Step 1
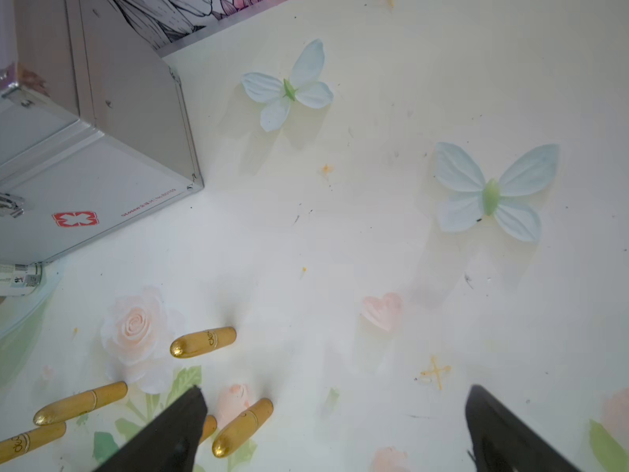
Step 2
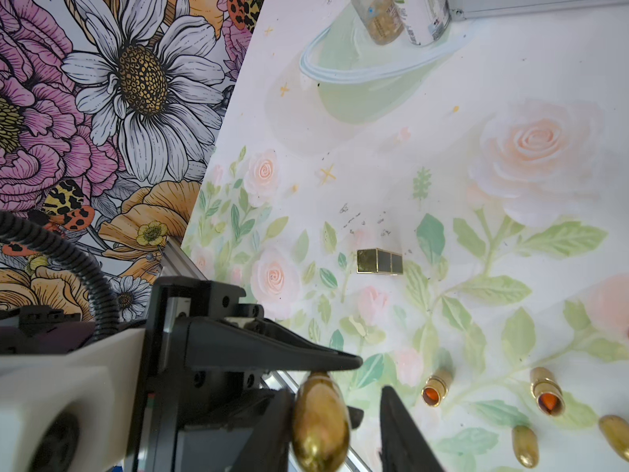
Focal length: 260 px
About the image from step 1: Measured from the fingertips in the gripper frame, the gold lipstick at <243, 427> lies 2.9 inches left, 5.0 inches down and 2.6 inches forward.
